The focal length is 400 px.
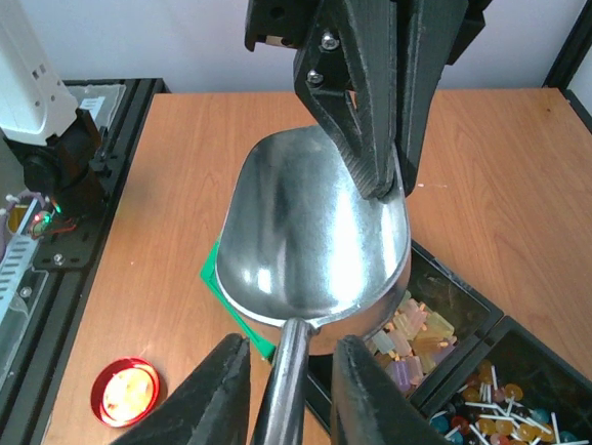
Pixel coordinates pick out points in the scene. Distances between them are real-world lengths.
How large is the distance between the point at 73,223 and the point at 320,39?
46.1cm

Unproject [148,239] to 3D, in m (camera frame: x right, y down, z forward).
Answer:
(-0.187, 0.021, 0.504)

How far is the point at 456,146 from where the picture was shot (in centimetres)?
60.2

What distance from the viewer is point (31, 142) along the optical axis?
0.400 metres

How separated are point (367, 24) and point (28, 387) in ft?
1.503

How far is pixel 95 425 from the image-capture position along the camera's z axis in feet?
1.233

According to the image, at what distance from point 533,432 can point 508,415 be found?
22 millimetres

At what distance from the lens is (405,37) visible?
5.74 inches

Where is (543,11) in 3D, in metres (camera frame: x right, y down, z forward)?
(0.404, -0.344, 0.647)

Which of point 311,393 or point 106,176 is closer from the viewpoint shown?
point 311,393

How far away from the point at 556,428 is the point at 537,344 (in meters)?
0.079

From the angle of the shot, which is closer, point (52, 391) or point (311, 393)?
point (311, 393)

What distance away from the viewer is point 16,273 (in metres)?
0.479

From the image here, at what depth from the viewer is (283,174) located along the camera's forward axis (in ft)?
0.597

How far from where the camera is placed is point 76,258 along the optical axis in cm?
48.1

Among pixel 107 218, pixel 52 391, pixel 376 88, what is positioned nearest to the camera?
pixel 376 88

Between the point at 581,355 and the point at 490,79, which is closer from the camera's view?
the point at 581,355

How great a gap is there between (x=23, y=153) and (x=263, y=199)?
1.231 feet

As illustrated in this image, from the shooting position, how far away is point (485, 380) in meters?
0.379

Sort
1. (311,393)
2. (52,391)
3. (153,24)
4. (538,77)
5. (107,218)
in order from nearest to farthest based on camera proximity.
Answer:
(311,393) → (52,391) → (107,218) → (153,24) → (538,77)

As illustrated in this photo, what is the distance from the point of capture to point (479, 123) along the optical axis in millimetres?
634

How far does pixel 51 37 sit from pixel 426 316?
73.3cm

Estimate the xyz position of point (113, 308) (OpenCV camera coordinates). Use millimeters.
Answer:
(-206, 96, 448)
